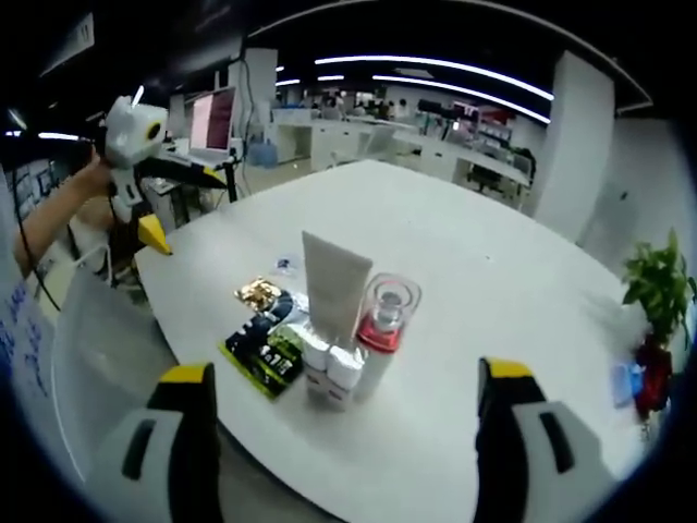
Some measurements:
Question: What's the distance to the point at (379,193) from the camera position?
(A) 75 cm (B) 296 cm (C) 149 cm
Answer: A

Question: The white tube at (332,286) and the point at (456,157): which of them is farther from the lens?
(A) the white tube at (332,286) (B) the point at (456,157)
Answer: B

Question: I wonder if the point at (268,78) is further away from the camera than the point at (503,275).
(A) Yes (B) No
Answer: A

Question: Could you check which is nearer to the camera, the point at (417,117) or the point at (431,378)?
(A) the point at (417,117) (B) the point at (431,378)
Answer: B

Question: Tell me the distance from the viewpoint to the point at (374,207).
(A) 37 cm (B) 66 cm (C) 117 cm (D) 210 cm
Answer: B

